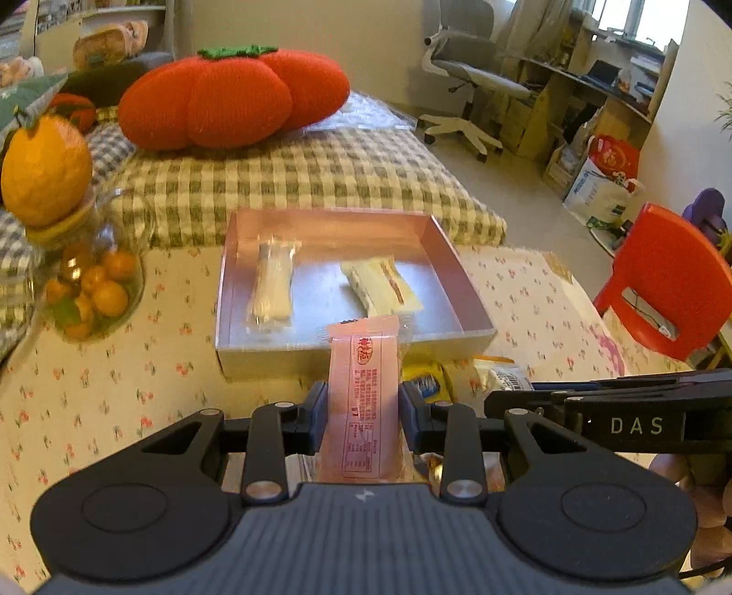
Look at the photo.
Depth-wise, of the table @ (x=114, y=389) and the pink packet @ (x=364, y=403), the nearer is the pink packet.
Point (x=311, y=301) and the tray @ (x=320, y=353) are 10 cm apart.
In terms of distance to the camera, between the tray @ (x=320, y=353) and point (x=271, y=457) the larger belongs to the tray @ (x=320, y=353).
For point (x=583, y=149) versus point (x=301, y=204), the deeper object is point (x=583, y=149).
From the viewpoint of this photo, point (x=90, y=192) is 23 cm away.
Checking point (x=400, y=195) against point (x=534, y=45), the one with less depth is point (x=400, y=195).
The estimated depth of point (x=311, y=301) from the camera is 35 cm.
